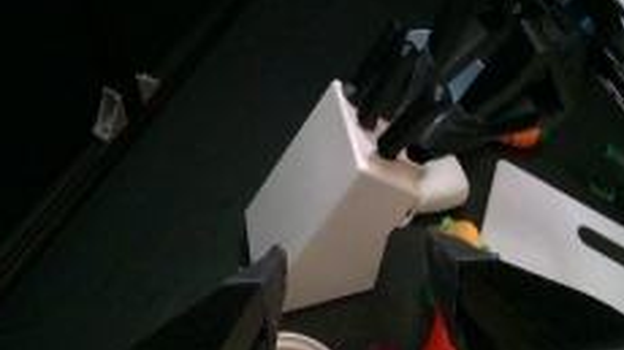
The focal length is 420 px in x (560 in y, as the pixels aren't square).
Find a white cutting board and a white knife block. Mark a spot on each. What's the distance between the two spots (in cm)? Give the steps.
White cutting board: pixel (533, 223), depth ≈ 44.9 cm
White knife block: pixel (332, 199), depth ≈ 29.4 cm
Offset across the image ≈ 21.3 cm
Depth offset = 44.9 − 29.4 = 15.5 cm
Straight-line distance = √(offset across the image² + depth offset²) = √(21.3² + 15.5²) = 26.3 cm
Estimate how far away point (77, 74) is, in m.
0.367
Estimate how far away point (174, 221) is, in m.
0.397
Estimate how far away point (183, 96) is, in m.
0.472
